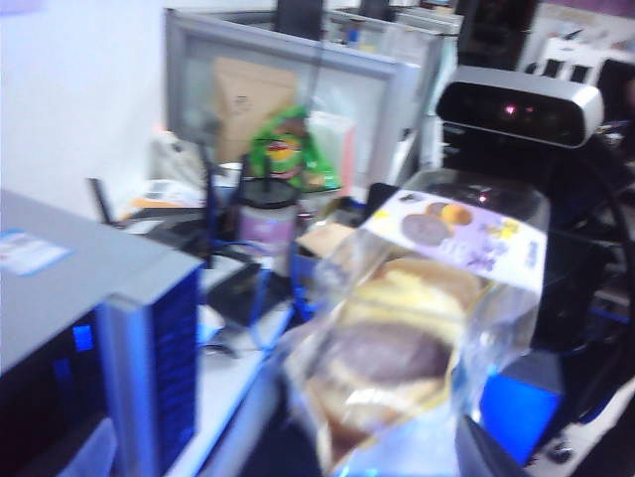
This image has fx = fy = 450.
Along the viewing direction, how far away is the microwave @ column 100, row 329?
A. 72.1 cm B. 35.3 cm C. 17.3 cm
B
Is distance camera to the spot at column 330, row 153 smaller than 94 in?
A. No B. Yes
B
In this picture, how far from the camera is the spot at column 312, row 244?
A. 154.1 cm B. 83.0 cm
B
